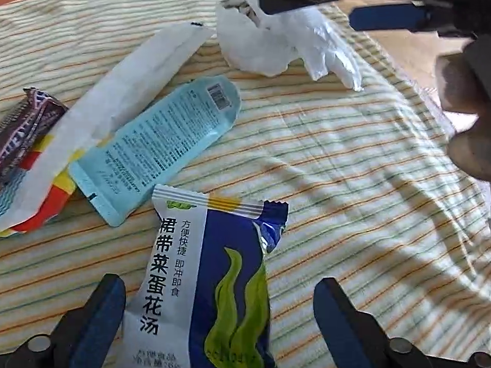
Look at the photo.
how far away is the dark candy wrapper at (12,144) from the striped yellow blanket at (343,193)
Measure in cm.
They're about 18.9 cm apart.
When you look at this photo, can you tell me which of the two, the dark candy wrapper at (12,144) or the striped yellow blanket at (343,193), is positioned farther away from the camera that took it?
That would be the striped yellow blanket.
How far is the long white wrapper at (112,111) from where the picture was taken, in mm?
Close to 160 mm.
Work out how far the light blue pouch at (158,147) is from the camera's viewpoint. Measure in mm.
About 156 mm.
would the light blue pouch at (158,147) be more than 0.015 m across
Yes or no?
yes
